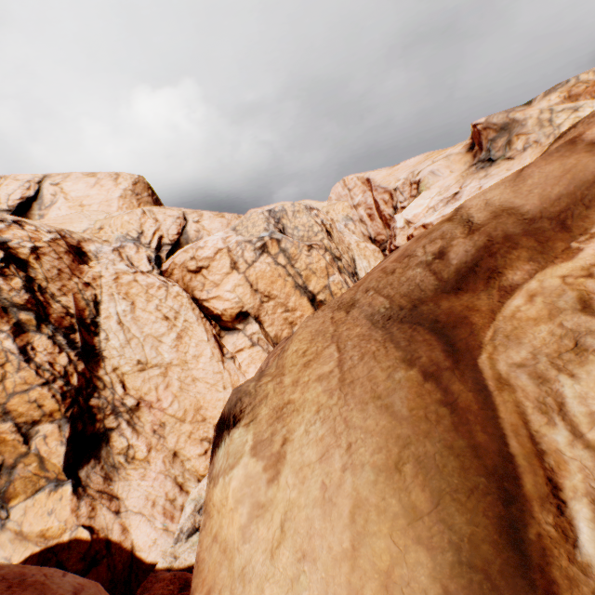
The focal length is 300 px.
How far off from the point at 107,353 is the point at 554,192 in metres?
25.3

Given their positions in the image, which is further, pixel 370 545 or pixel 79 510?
pixel 79 510

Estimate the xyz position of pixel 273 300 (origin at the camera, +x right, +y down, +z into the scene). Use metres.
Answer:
(-2.50, 0.34, 31.33)

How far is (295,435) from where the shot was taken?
2.85 meters

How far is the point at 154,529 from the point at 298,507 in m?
19.8

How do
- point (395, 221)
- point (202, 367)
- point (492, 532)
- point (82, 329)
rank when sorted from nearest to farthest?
point (492, 532) → point (82, 329) → point (202, 367) → point (395, 221)

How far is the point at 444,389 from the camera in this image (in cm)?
275

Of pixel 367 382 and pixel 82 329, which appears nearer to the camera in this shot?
pixel 367 382

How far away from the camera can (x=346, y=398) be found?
2.97 meters

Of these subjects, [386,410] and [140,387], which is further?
[140,387]

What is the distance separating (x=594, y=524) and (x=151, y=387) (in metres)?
24.8

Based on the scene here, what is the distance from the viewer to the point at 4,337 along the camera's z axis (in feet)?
54.3

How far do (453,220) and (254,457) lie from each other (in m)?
4.73

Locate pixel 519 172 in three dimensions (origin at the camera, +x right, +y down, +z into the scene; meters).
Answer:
(3.58, -2.02, 4.80)

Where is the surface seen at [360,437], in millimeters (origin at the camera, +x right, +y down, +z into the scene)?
(543, 1210, 2572)

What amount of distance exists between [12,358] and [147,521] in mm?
11734

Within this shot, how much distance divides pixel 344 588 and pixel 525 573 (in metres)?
1.04

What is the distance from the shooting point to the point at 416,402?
2699mm

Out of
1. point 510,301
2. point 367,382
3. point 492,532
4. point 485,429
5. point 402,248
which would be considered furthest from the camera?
point 402,248

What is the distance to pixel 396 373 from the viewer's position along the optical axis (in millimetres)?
3059

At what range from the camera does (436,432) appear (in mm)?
2414

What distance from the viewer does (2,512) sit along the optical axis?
15.8 metres

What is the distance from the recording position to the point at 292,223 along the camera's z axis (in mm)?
35406
